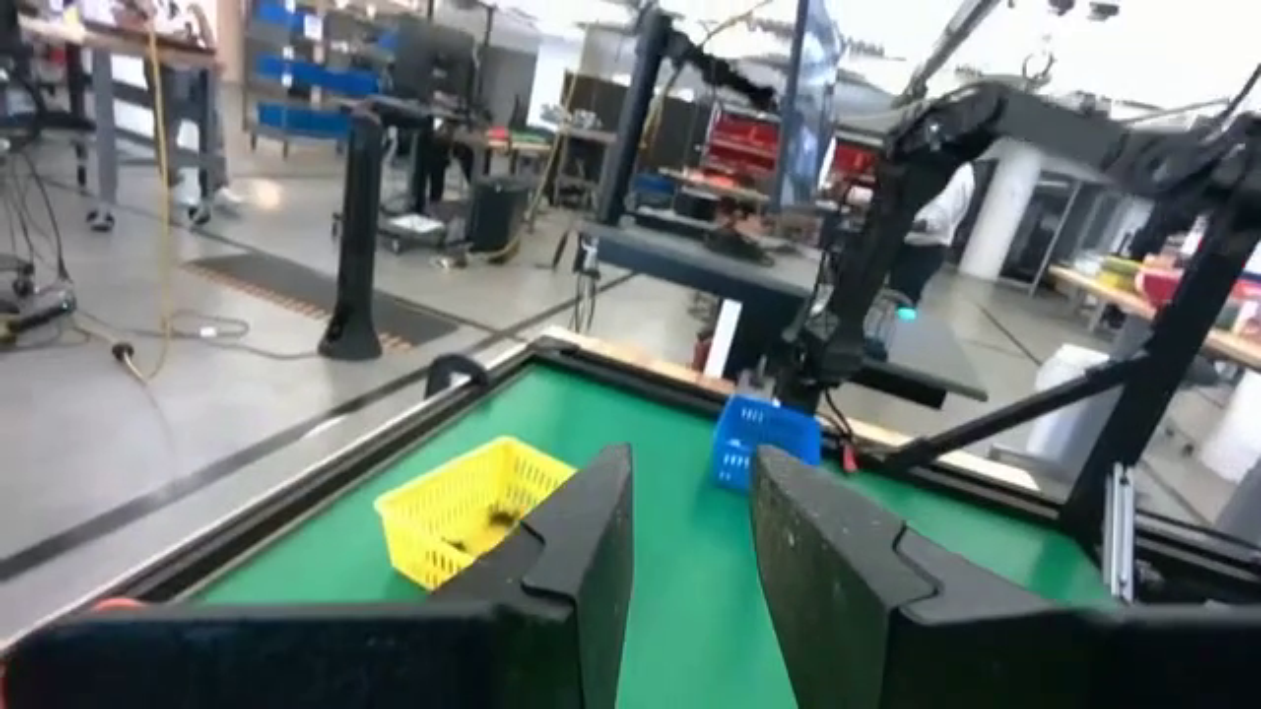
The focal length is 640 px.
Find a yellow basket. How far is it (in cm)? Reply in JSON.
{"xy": [454, 513], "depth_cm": 51.9}
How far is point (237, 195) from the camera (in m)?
4.57
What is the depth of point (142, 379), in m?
2.19
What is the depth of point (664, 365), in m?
0.97
